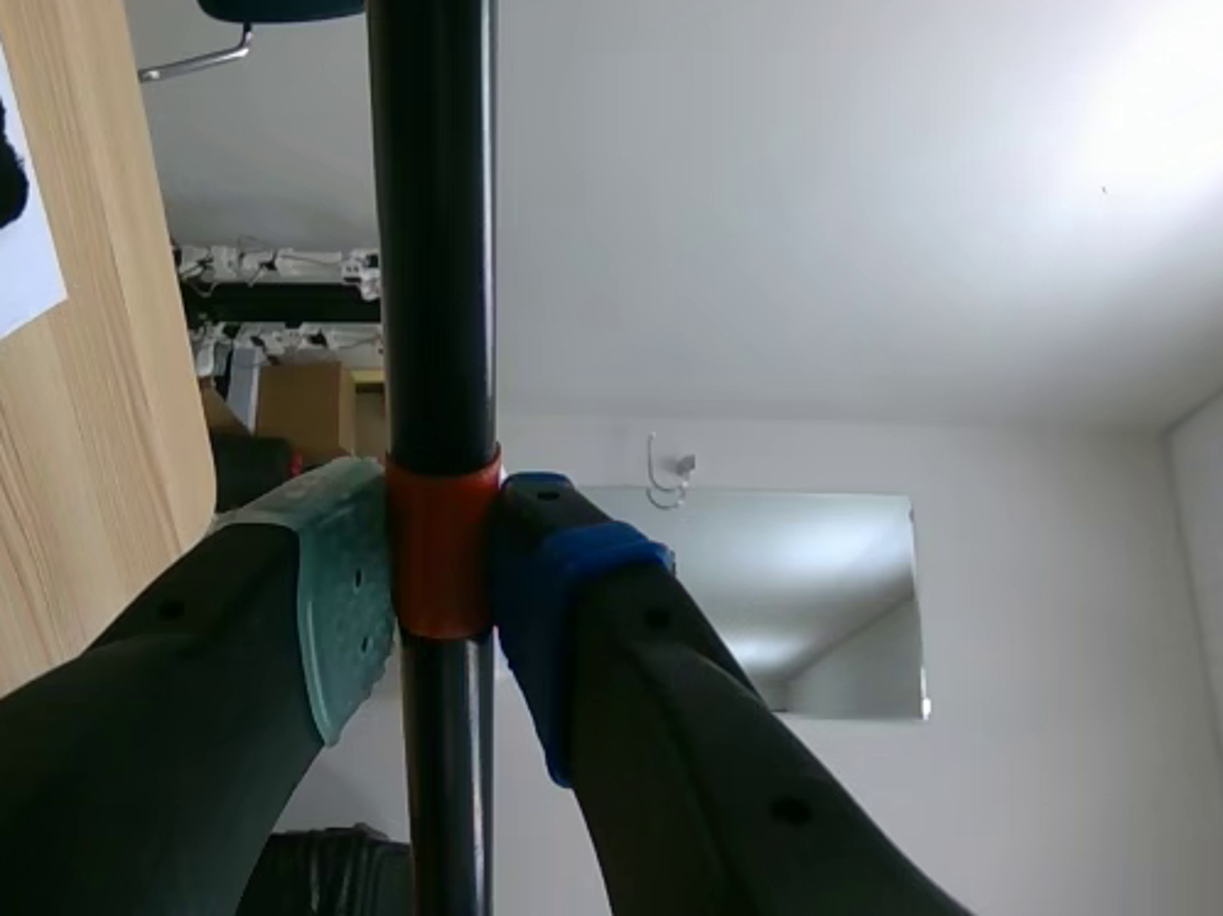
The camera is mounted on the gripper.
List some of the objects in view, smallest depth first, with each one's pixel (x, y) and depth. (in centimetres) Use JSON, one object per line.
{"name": "cardboard box", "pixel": [219, 416], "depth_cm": 229.4}
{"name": "cardboard box", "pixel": [310, 406], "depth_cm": 242.4}
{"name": "cardboard box", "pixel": [369, 406], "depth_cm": 254.9}

